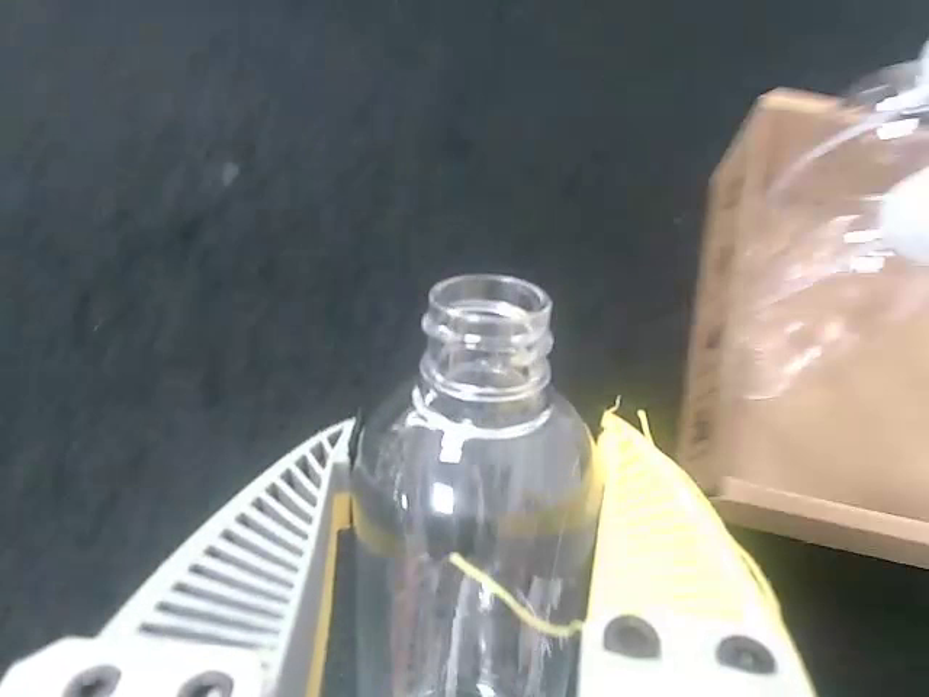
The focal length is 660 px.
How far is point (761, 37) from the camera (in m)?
0.315
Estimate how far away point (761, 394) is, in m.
0.255
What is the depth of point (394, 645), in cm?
11.5
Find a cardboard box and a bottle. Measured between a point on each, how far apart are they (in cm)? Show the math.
Cardboard box: pixel (810, 453), depth ≈ 24.9 cm
Bottle: pixel (475, 468), depth ≈ 10.9 cm
Gap across the image ≈ 13.3 cm
Depth gap = 24.9 − 10.9 = 14.0 cm
Total distance = √(gap across the image² + depth gap²) = √(13.3² + 14.0²) = 19.3 cm
